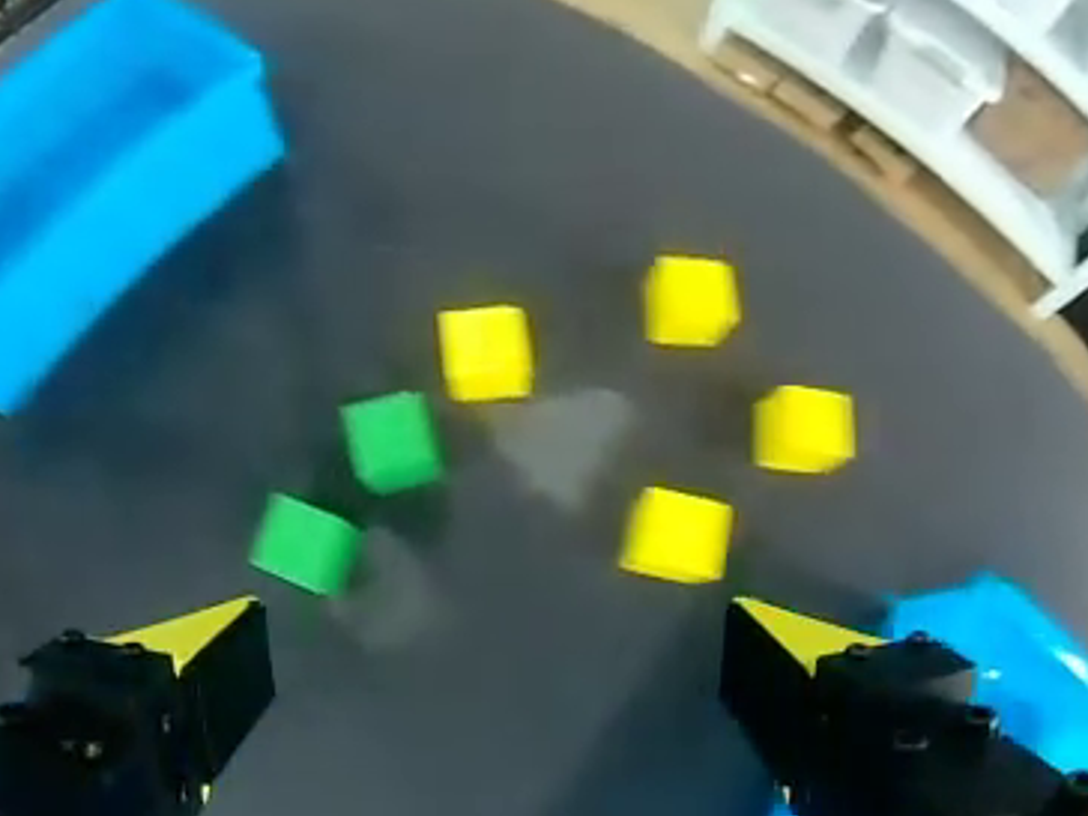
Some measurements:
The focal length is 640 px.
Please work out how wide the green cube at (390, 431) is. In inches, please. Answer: roughly 1.3in
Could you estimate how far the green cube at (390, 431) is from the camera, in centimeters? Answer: roughly 23.9cm
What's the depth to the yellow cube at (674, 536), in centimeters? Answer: roughly 22.8cm
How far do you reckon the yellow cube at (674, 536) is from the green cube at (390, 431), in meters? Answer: roughly 0.115m
